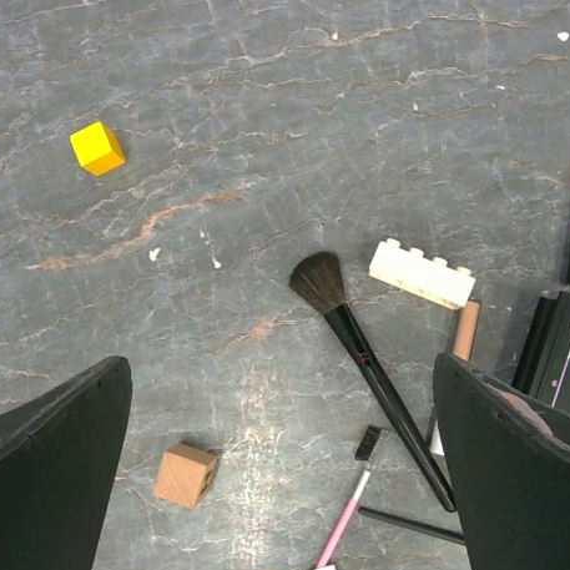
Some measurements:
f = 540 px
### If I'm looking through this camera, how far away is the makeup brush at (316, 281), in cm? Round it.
36 cm

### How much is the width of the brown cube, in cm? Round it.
3 cm

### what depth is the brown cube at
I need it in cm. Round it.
35 cm

